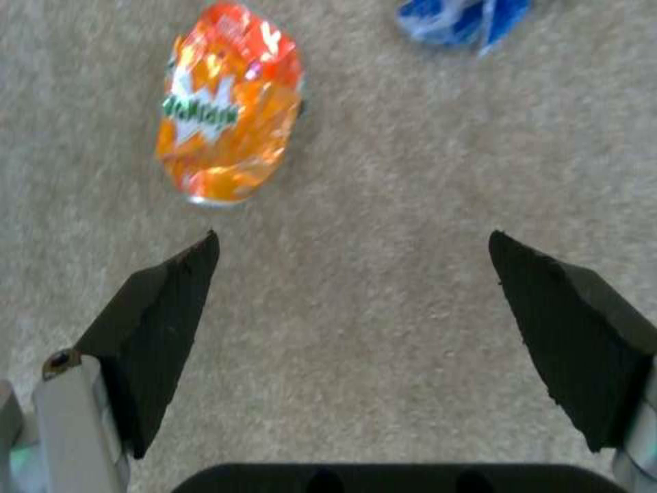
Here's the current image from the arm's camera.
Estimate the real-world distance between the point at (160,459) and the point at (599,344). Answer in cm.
35.4 cm.
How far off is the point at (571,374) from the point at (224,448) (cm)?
28.6 cm.
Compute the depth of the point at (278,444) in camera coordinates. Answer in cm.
28.3 cm.
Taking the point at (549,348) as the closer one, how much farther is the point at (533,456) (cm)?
17.1 cm.
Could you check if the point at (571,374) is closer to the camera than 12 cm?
Yes.
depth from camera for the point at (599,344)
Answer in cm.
7.7 cm.
